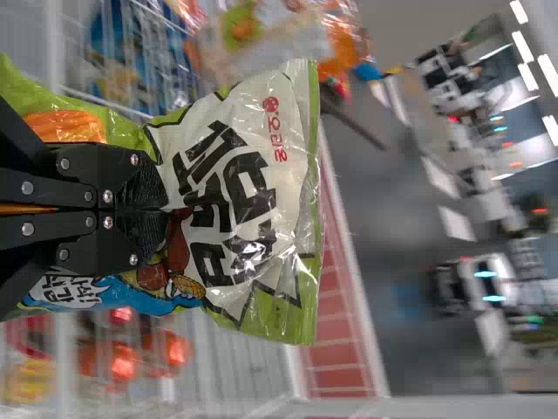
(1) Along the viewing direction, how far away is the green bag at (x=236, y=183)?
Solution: 7.1 inches
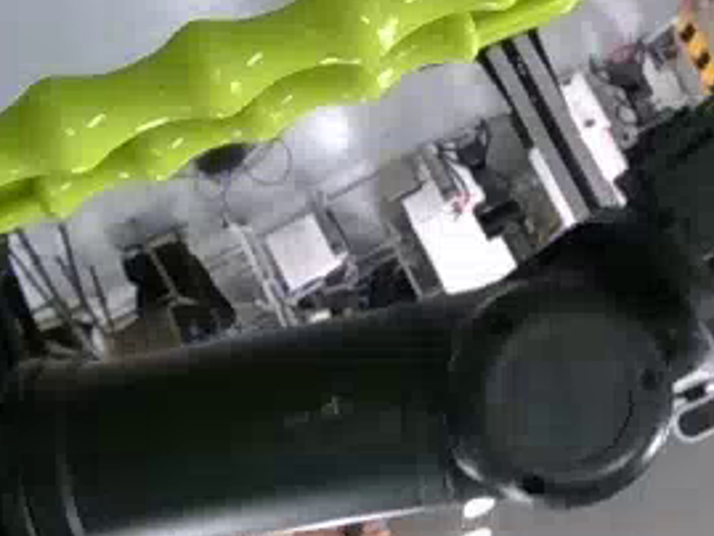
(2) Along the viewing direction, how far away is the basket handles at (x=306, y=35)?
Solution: 6.3 inches
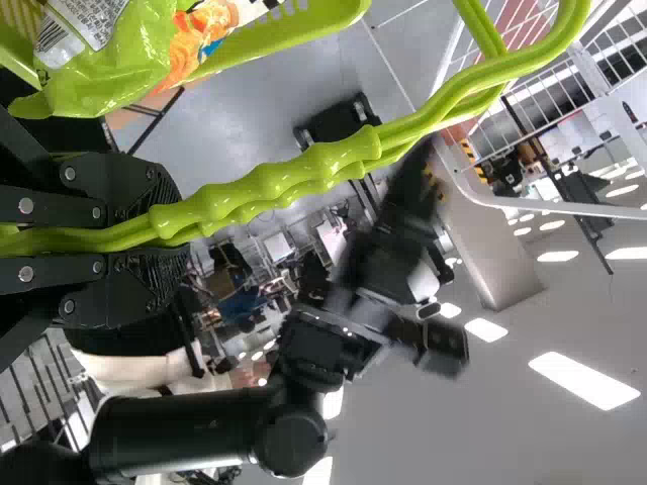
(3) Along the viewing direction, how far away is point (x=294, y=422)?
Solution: 14.9 inches
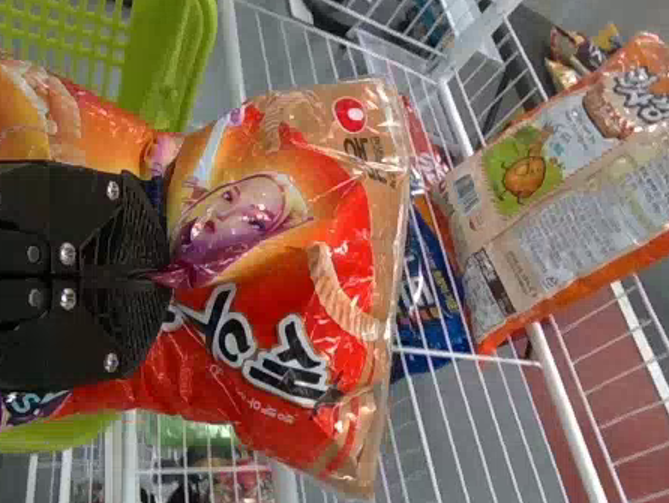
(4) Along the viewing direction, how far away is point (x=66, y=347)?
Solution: 5.3 inches
